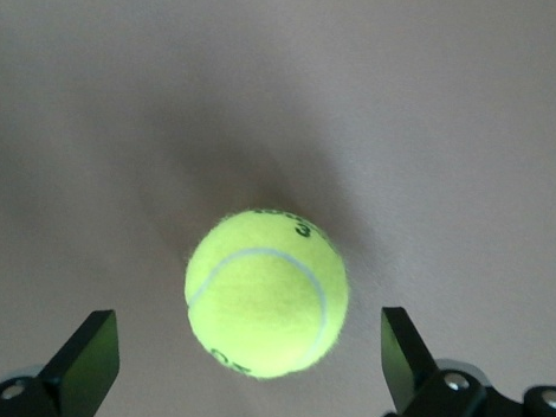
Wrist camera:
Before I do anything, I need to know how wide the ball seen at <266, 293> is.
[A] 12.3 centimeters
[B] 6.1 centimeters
[B]
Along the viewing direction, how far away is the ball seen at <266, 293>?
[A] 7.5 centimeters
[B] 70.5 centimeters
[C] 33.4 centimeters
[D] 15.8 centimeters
[D]
